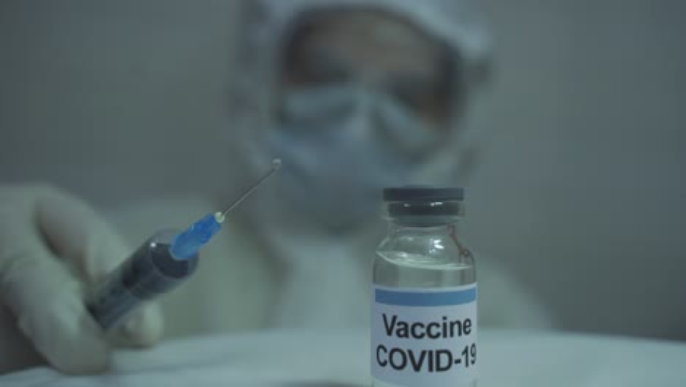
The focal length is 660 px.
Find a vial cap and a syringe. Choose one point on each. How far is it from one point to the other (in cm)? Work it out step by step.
Vial cap: pixel (424, 194), depth: about 16.1 cm
Syringe: pixel (159, 264), depth: about 18.3 cm
Difference across the image: about 7.4 cm
Depth difference = 18.3 - 16.1 = 2.2 cm
Straight-line distance = sqrt(difference across the image^2 + depth difference^2) = sqrt(7.4^2 + 2.2^2) = 7.7 cm
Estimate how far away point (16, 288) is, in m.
0.206
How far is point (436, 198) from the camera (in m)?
0.162
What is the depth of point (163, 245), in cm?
18.4
